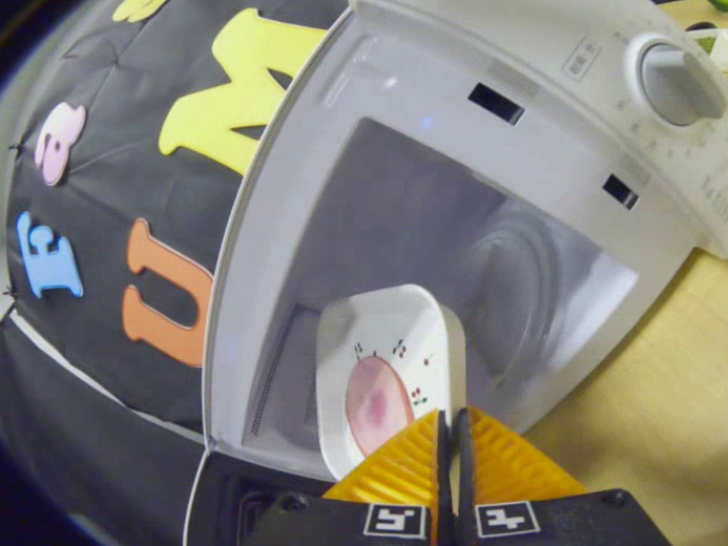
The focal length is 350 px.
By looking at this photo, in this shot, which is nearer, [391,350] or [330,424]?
[391,350]

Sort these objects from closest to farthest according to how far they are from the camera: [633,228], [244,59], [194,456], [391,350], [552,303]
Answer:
[633,228] < [391,350] < [552,303] < [244,59] < [194,456]

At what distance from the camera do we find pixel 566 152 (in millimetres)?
109

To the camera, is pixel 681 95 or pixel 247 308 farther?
pixel 247 308

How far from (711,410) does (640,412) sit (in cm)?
5.1

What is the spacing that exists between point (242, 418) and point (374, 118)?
212mm

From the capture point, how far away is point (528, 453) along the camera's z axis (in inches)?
3.44

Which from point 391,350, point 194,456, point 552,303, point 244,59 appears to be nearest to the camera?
point 391,350

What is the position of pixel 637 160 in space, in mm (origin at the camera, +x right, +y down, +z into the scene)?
(101, -52, 91)

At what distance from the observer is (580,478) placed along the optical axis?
15.2cm

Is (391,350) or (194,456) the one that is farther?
(194,456)

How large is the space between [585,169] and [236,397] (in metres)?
0.23

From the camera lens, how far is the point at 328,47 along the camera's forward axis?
9.5cm

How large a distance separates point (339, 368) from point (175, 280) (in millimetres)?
500

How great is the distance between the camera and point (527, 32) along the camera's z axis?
6.6cm

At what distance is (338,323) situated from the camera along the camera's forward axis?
9.33 inches

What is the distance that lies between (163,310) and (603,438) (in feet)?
2.40

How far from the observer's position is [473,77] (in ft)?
0.31

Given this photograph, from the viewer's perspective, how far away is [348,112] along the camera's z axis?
4.23 inches

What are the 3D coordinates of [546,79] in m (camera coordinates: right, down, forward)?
(0.052, -0.070, 0.078)

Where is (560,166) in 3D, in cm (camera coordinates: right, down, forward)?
(7.7, -5.0, 11.3)

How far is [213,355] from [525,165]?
18.4 cm

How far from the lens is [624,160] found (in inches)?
3.88
